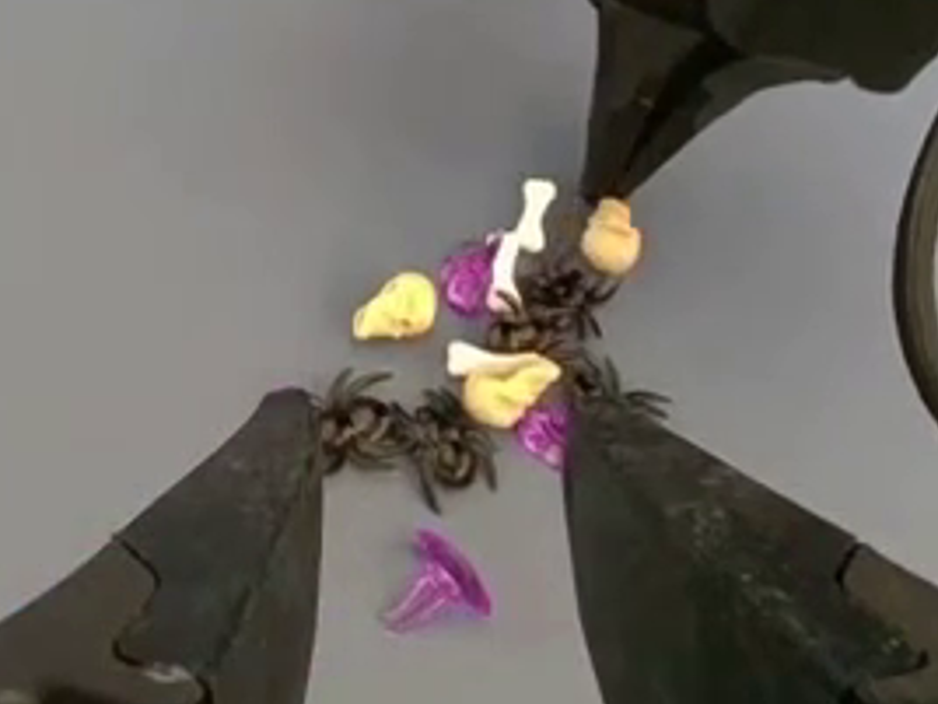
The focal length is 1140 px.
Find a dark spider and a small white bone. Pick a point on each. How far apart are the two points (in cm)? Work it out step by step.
Dark spider: at (358, 422), depth ≈ 27.9 cm
Small white bone: at (523, 239), depth ≈ 32.5 cm
Gap in the image plane ≈ 6.7 cm
Depth gap = 32.5 − 27.9 = 4.6 cm
Total distance = √(gap in the image plane² + depth gap²) = √(6.7² + 4.6²) = 8.1 cm
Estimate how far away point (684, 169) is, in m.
0.363
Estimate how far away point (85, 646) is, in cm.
6.0
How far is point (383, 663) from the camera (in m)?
0.251
